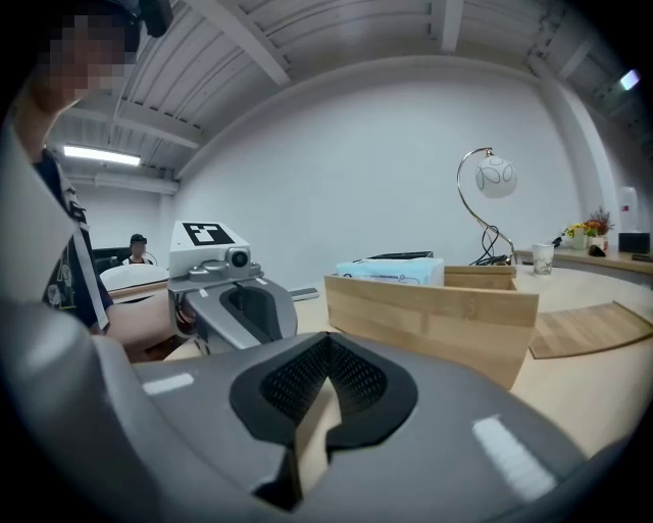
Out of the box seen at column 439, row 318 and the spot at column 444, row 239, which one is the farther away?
The spot at column 444, row 239.
